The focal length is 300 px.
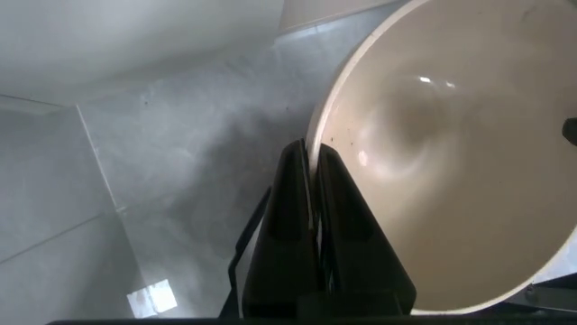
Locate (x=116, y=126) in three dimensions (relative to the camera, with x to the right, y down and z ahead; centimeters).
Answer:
(-35.5, -7.9, 60.6)

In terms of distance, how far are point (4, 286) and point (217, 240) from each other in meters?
0.375

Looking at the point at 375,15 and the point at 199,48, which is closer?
the point at 199,48

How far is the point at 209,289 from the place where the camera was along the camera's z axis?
702 mm

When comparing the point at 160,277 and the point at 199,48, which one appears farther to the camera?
the point at 160,277

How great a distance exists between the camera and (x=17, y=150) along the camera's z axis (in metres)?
0.423

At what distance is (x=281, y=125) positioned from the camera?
658 mm

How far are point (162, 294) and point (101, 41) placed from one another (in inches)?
22.75

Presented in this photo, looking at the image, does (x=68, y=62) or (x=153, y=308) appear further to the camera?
(x=153, y=308)

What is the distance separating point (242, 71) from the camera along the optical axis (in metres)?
0.629

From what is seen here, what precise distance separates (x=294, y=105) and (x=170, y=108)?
266 mm

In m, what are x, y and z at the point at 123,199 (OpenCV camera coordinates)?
(-0.356, 0.074, 0.631)

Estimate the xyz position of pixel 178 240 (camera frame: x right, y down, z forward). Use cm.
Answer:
(-24.9, 17.3, 66.4)

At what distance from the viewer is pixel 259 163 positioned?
2.173ft

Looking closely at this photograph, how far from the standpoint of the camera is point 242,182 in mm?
664

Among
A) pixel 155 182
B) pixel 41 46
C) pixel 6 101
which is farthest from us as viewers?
pixel 155 182

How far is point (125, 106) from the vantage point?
0.602 metres

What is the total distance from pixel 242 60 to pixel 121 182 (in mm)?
370

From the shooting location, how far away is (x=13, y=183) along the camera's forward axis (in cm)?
40.3

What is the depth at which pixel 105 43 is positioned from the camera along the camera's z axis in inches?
12.60

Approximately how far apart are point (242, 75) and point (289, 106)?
0.406ft

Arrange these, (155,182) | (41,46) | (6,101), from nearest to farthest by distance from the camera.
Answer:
(41,46) < (6,101) < (155,182)

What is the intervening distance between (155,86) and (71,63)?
0.877ft
